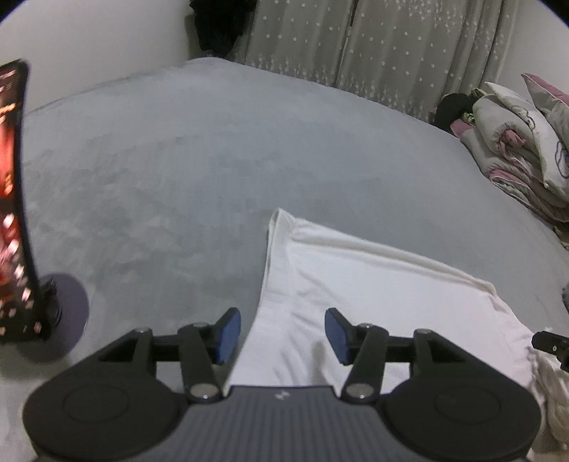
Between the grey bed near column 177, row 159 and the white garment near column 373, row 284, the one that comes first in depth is the white garment.
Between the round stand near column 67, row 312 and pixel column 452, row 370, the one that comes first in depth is pixel column 452, row 370.
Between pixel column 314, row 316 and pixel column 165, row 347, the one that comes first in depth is pixel column 165, row 347.
